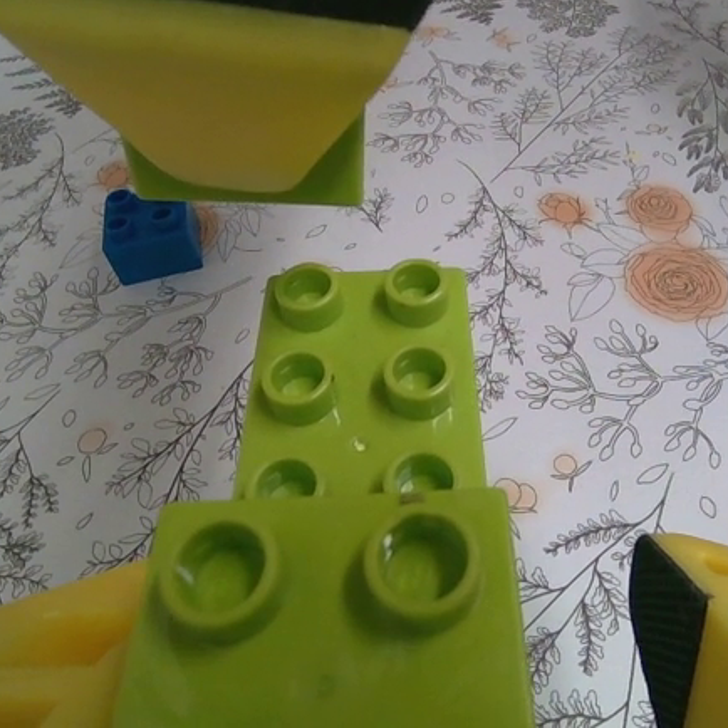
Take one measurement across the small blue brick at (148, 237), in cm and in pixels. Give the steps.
Actual span ≈ 3.4 cm
Edge pixels: (103, 237), (198, 237)
Span in pixels = 198 - 103 = 95 px
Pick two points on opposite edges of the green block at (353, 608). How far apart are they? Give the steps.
Actual span ≈ 3.3 cm
Edge pixels: (143, 608), (519, 608)
Span in pixels = 519 - 143 = 376 px
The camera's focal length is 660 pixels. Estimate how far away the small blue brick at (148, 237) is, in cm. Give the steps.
Depth = focal length * actual span / span in pixels = 660 * 3.4 / 95 = 23.6 cm
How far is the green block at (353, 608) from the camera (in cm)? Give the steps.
Depth = focal length * actual span / span in pixels = 660 * 3.3 / 376 = 5.8 cm
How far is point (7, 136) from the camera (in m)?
0.323
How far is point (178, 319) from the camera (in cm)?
24.1
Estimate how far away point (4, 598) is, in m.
0.178
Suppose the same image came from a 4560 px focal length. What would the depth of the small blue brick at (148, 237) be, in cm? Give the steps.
Depth = focal length * actual span / span in pixels = 4560 * 3.4 / 95 = 163.2 cm
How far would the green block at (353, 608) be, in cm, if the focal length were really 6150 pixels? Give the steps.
Depth = focal length * actual span / span in pixels = 6150 * 3.3 / 376 = 54.0 cm
